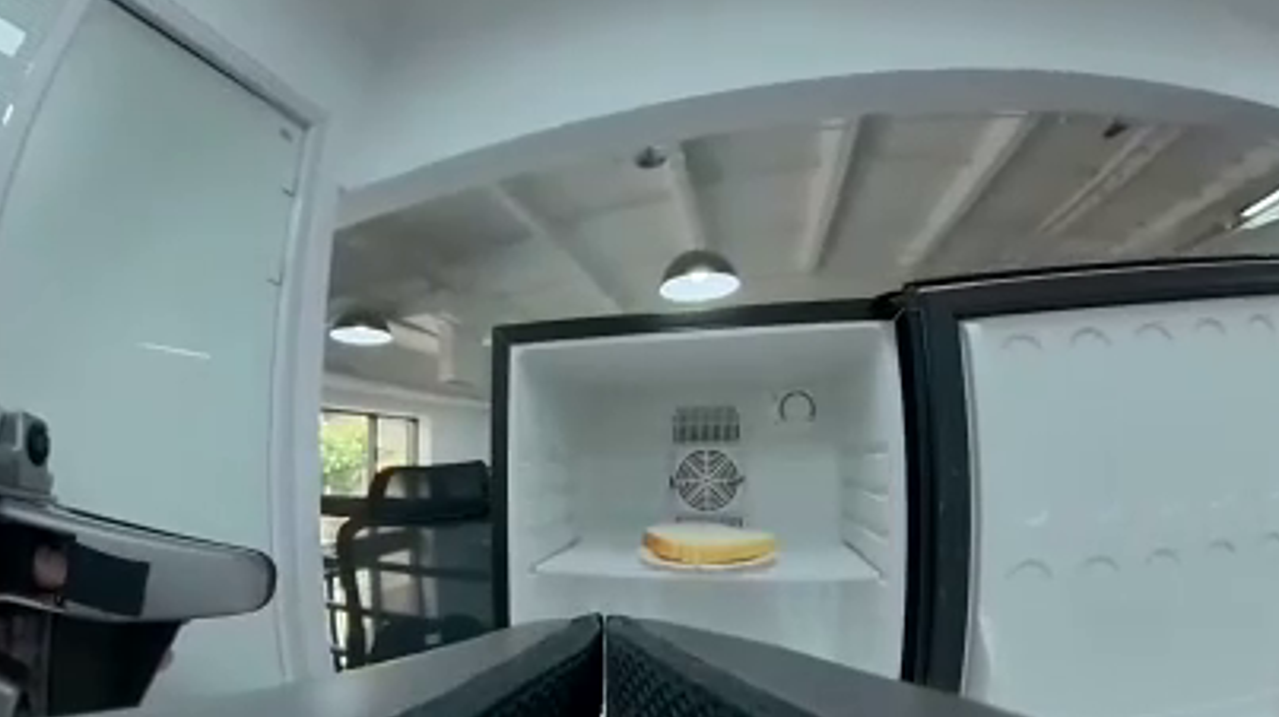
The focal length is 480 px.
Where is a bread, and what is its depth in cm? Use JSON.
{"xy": [677, 544], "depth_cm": 48.1}
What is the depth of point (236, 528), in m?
1.199
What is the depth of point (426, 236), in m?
3.714
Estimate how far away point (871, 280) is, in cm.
455.6
